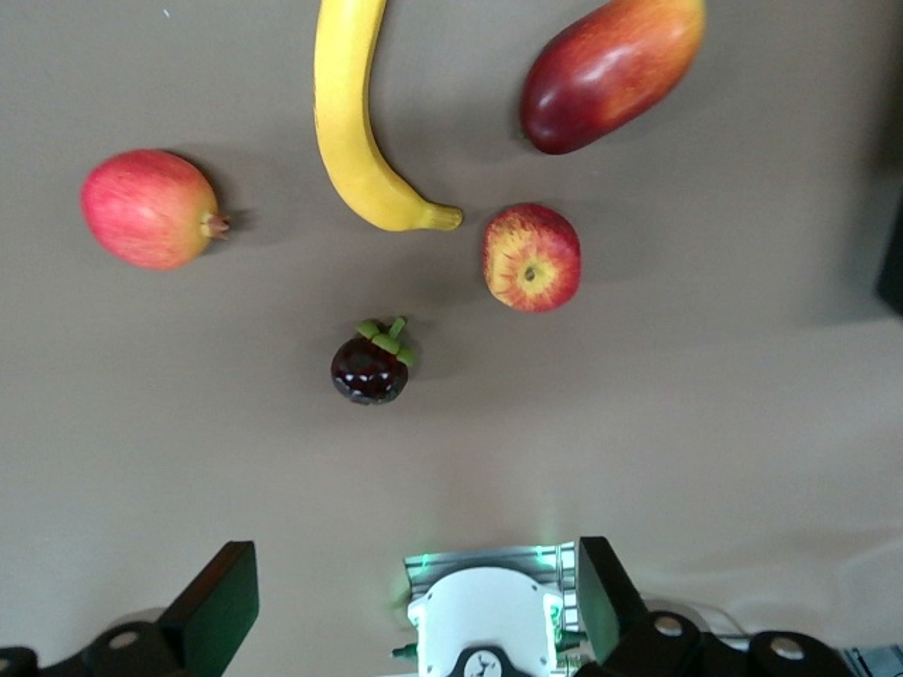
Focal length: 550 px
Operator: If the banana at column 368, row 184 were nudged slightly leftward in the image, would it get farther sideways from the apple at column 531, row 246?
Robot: Yes.
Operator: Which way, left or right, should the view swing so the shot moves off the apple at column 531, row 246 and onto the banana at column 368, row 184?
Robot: Left.
